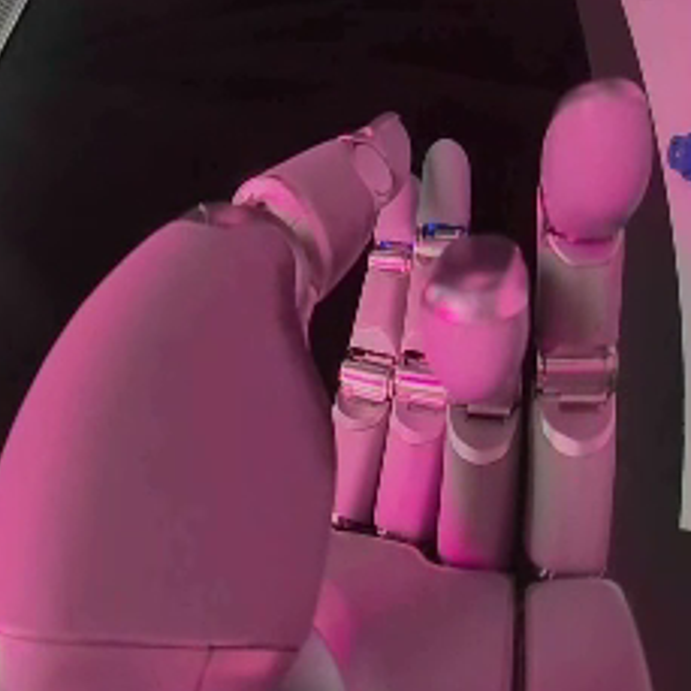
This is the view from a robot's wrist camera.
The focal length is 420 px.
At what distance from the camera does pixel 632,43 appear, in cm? 25.3 cm
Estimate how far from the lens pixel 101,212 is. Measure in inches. 26.1 in
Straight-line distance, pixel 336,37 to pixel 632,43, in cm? 54.8 cm
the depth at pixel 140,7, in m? 0.755 m
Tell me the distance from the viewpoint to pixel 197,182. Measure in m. 0.645 m
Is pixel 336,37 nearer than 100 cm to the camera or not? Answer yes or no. yes
